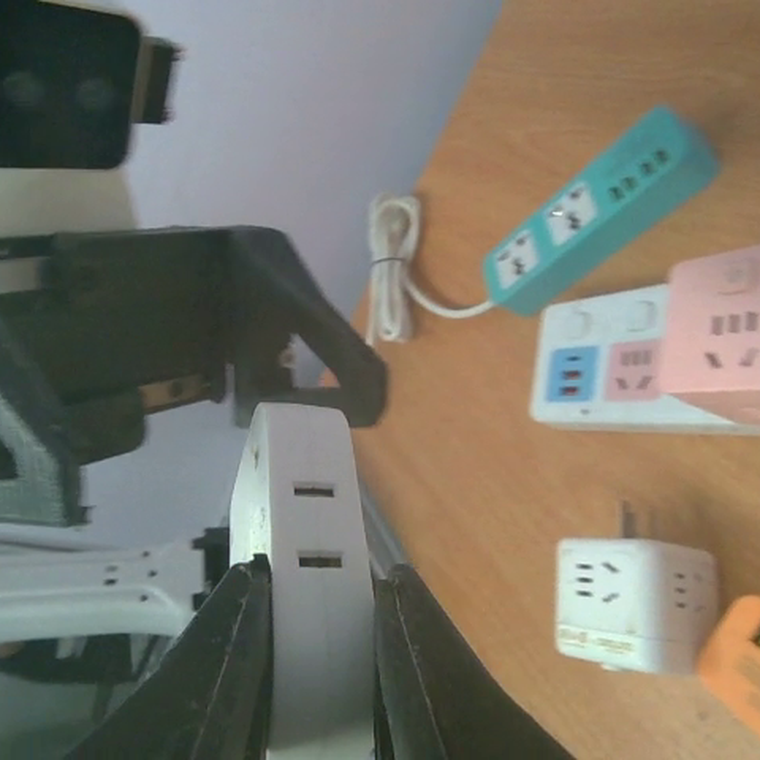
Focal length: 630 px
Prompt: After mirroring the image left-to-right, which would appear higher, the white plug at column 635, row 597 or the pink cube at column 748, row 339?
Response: The pink cube.

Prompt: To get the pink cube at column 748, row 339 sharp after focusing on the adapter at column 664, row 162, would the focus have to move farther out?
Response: No.

